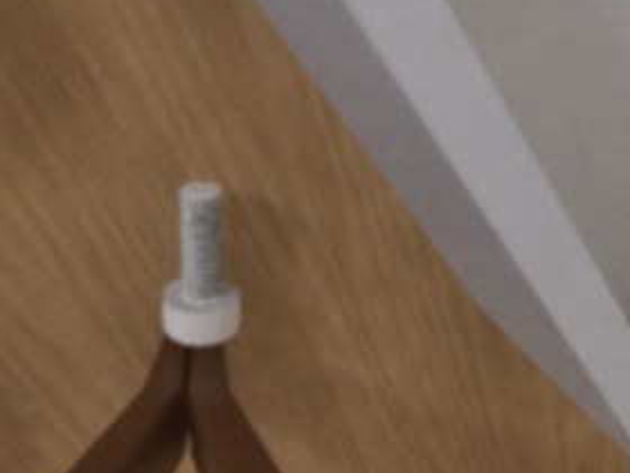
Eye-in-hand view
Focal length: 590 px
Operator: Looking at this photo, what's the depth of the bolt at pixel column 201, row 291? Report lengths in mm.
Robot: 112
Operator: How much distance separates the camera from the spot at column 628, row 201? Report lengths in mm.
Robot: 144
Operator: Which of the spot at column 43, row 143 and the spot at column 266, row 262 is at the front, depth-wise?
Robot: spot at column 43, row 143
Operator: Roughly how far is the spot at column 628, row 201 from the bolt at pixel column 201, row 291 in the actual scene? Report lengths in mm.
Robot: 100
Operator: How far away from the viewer does the spot at column 318, row 332 sit? Report lengths in mm.
Robot: 138
